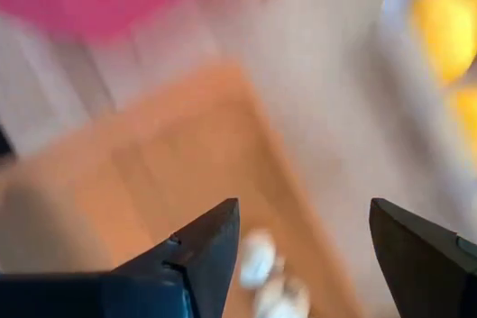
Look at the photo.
Would a move to the left bring the gripper in line with the whitish garlic bulb at (259, 247)?
yep
Would a move to the left bring the gripper in line with the translucent orange tray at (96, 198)?
yep
Quick check: fingertips to the translucent orange tray, along the approach axis, how far? Round it. Reply in plain English.
Close to 12cm.
Along the gripper's pointing direction, how far is the fingertip plane from the whitish garlic bulb at (259, 247)? Round it. Reply in plain English.
Roughly 7cm ahead of the tips.
